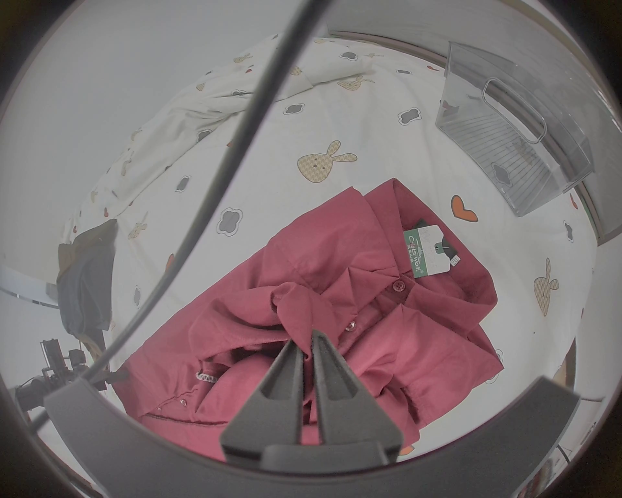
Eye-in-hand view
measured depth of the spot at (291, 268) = 0.149 m
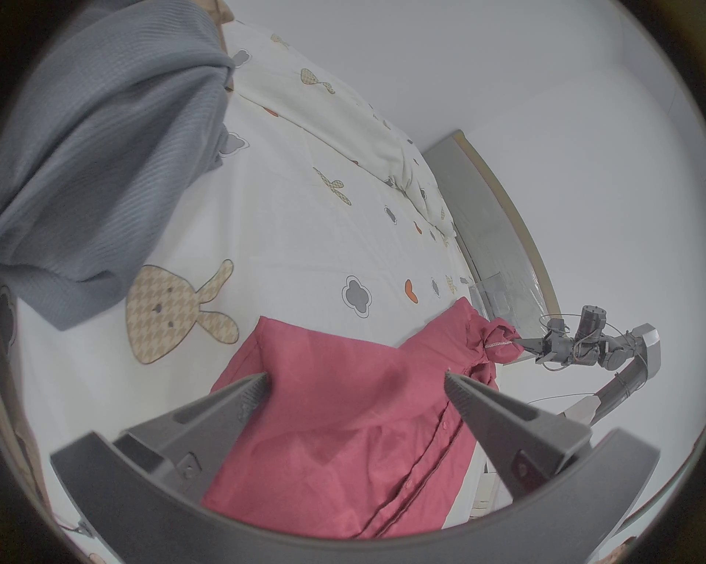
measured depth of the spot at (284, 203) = 0.183 m
